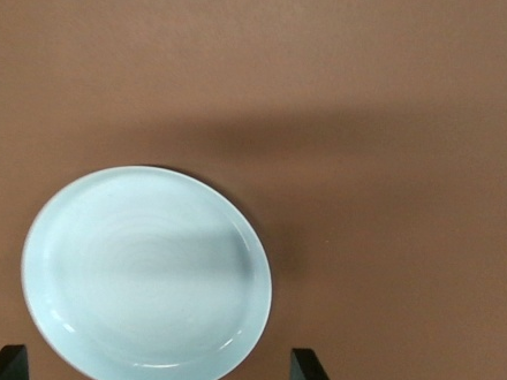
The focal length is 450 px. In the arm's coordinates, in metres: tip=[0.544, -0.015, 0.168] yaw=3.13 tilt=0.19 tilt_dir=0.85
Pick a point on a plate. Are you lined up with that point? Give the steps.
Plate: at (146, 280)
Spot straight below the gripper: (203, 222)
Gap right in the picture ≈ -0.043 m
Gap up in the picture ≈ -0.048 m
Picture right, in the arm's axes = (cos(yaw), sin(yaw)) = (cos(3.13), sin(3.13)) = (-1.000, 0.012)
Picture up, in the arm's axes = (-sin(yaw), cos(yaw)) = (-0.012, -1.000)
Move = gap right × picture right + gap up × picture up = -0.043 × (-1.000, 0.012) + (-0.048) × (-0.012, -1.000) = (0.044, 0.047) m
New position = tip + move = (0.544, -0.015) + (0.044, 0.047) = (0.588, 0.032) m
Distance to move = √(0.044² + 0.047²) = 0.064 m
Lined up (within 0.02 m)? 0.064 ≥ 0.02, so no
